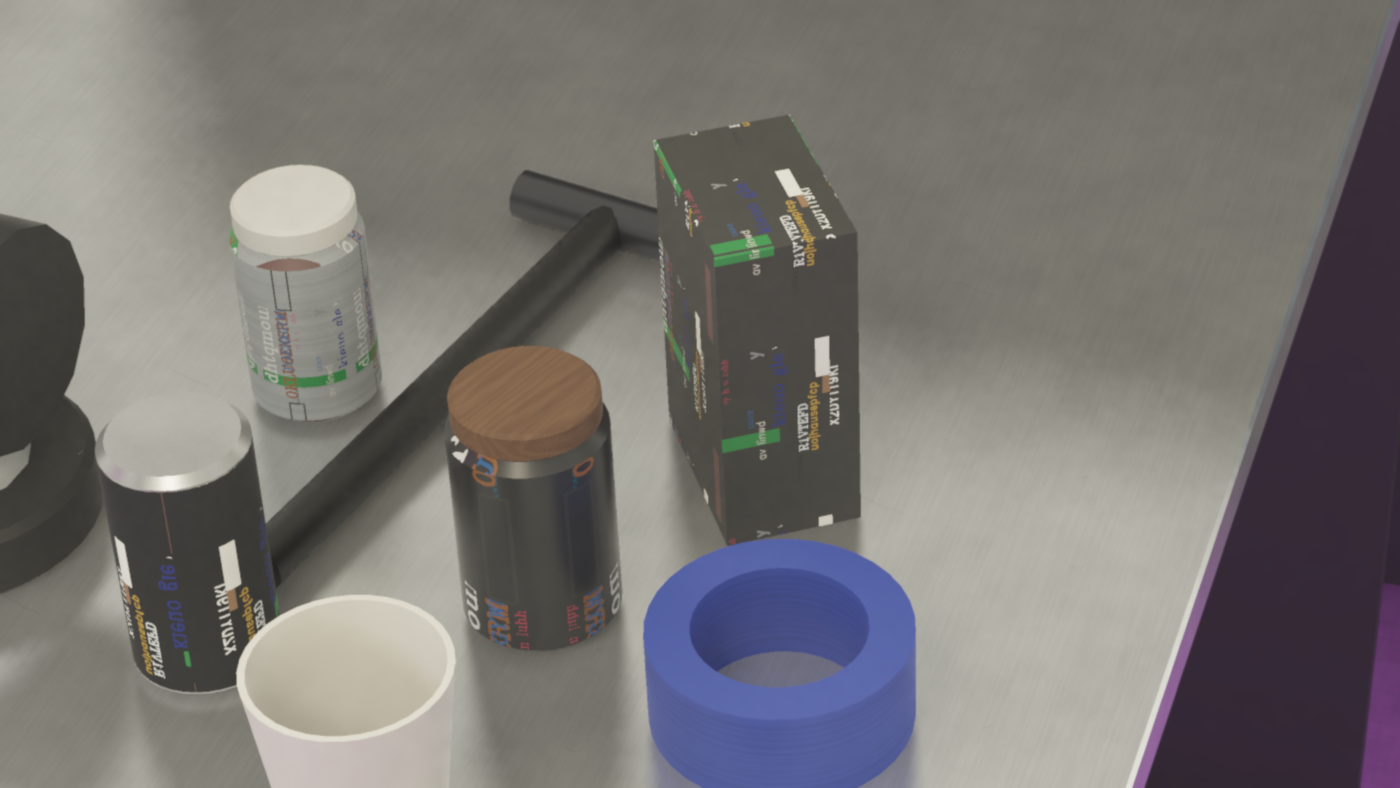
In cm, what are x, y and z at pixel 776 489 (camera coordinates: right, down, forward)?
(3.5, 4.3, 151.9)

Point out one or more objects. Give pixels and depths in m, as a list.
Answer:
- hammer (499, 327): 1.633 m

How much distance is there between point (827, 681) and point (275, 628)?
0.23 m

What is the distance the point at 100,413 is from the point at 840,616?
1.331 ft

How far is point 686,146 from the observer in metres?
1.50

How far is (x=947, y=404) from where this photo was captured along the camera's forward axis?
160.9 centimetres

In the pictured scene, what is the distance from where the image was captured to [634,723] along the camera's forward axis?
1440mm

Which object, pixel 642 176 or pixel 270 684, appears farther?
pixel 642 176

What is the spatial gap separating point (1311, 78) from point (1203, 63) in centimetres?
5.9

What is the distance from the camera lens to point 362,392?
1.61 m

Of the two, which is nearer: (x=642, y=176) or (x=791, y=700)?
(x=791, y=700)

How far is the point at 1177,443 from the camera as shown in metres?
1.58

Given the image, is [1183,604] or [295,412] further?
[295,412]

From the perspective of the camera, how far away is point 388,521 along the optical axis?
61.24 inches

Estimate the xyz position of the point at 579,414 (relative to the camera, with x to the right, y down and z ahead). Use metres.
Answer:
(-0.051, 0.009, 1.413)

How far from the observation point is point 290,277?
1.56 metres

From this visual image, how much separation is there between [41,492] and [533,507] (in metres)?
0.25

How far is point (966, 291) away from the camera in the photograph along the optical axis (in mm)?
1682
